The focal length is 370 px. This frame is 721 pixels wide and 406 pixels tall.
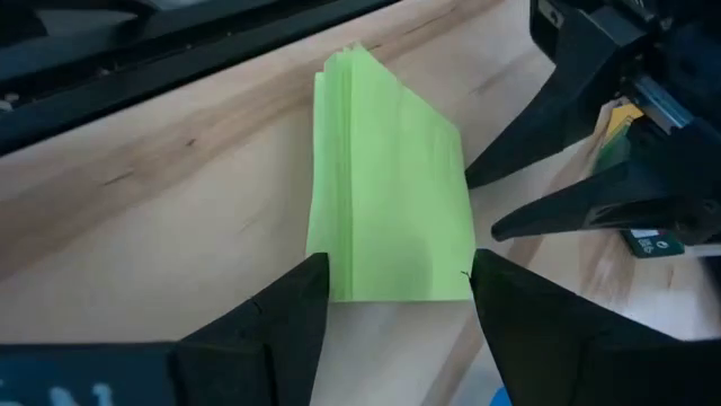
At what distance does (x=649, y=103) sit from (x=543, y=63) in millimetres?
128

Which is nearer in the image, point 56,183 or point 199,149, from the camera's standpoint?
point 56,183

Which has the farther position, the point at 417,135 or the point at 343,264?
the point at 417,135

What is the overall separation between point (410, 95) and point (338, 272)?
0.08 m

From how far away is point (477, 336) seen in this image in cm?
15.3

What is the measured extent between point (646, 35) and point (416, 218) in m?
0.11

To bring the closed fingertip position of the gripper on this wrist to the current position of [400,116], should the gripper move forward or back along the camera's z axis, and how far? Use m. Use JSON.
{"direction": "forward", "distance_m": 0.024}

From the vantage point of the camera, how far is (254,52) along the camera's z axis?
12.1 cm

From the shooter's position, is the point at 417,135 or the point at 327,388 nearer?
the point at 327,388

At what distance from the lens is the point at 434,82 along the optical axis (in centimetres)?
17.4

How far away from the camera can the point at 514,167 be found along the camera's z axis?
0.16 metres

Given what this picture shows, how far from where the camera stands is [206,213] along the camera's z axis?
101mm

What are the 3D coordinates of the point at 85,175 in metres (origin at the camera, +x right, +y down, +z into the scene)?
(-0.066, -0.007, 0.086)

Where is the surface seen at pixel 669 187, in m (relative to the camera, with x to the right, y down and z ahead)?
(0.105, -0.006, 0.124)

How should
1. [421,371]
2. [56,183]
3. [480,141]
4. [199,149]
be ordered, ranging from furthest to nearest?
[480,141] → [421,371] → [199,149] → [56,183]

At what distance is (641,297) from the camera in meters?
0.26

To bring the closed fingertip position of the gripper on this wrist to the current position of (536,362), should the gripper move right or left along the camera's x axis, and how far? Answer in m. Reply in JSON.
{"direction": "right", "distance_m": 0.025}

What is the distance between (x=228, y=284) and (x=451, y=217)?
8.9cm

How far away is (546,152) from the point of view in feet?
0.54

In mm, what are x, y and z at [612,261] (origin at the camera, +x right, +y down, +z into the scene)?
(170, 38, 247)

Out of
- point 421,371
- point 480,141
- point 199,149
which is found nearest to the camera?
point 199,149

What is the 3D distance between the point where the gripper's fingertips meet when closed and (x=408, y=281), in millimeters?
14

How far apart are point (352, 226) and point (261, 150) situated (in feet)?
0.12

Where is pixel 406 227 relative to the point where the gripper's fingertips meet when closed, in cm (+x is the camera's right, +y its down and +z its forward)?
(0.4, -1.1, 1.5)

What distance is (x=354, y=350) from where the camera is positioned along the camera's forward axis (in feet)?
0.39

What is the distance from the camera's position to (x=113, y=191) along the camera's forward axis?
0.290ft

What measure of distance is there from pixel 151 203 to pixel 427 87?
12.7 cm
